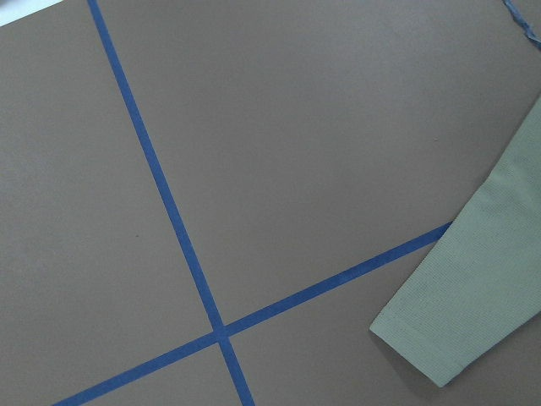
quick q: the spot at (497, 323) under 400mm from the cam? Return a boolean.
true

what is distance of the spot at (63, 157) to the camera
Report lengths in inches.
15.4in

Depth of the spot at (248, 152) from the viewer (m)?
0.385m

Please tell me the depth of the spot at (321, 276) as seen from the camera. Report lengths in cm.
35.3cm

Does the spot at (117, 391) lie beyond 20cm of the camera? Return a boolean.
true

